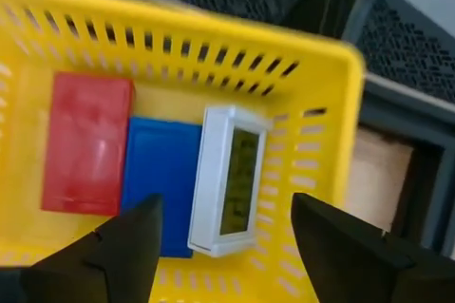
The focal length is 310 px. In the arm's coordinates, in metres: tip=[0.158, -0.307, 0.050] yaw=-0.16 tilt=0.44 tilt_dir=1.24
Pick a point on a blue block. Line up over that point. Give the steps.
Blue block: at (162, 174)
Spot straight below the gripper: (218, 199)
Error right in the picture ≈ -0.023 m
Error up in the picture ≈ 0.010 m
Picture right, in the arm's axes = (cos(yaw), sin(yaw)) = (cos(-0.16), sin(-0.16)) = (0.987, -0.159)
Picture up, in the arm's axes = (-sin(yaw), cos(yaw)) = (0.159, 0.987)
Move = error right × picture right + error up × picture up = -0.023 × (0.987, -0.159) + 0.010 × (0.159, 0.987) = (-0.021, 0.014) m
Goal = tip + move = (0.158, -0.307) + (-0.021, 0.014) = (0.137, -0.293) m
Length of the move = √((-0.021)² + 0.014²) = 0.025 m
Lined up before the move (within 0.02 m)? 0.025 ≥ 0.02, so no
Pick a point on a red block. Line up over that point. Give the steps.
Red block: at (86, 142)
Spot straight below the gripper: (218, 199)
Error right in the picture ≈ -0.057 m
Error up in the picture ≈ 0.024 m
Picture right, in the arm's axes = (cos(yaw), sin(yaw)) = (cos(-0.16), sin(-0.16)) = (0.987, -0.159)
Picture up, in the arm's axes = (-sin(yaw), cos(yaw)) = (0.159, 0.987)
Move = error right × picture right + error up × picture up = -0.057 × (0.987, -0.159) + 0.024 × (0.159, 0.987) = (-0.052, 0.033) m
Goal = tip + move = (0.158, -0.307) + (-0.052, 0.033) = (0.106, -0.274) m
Length of the move = √((-0.052)² + 0.033²) = 0.062 m
Lined up before the move (within 0.02 m)? 0.062 ≥ 0.02, so no
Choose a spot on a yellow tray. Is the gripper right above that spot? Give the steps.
Yellow tray: at (176, 28)
Spot straight below the gripper: (218, 199)
Error right in the picture ≈ -0.018 m
Error up in the picture ≈ 0.061 m
Picture right, in the arm's axes = (cos(yaw), sin(yaw)) = (cos(-0.16), sin(-0.16)) = (0.987, -0.159)
Picture up, in the arm's axes = (-sin(yaw), cos(yaw)) = (0.159, 0.987)
Move = error right × picture right + error up × picture up = -0.018 × (0.987, -0.159) + 0.061 × (0.159, 0.987) = (-0.008, 0.063) m
Goal = tip + move = (0.158, -0.307) + (-0.008, 0.063) = (0.150, -0.244) m
Length of the move = √((-0.008)² + 0.063²) = 0.064 m
Lined up (within 0.02 m)? 0.064 ≥ 0.02, so no
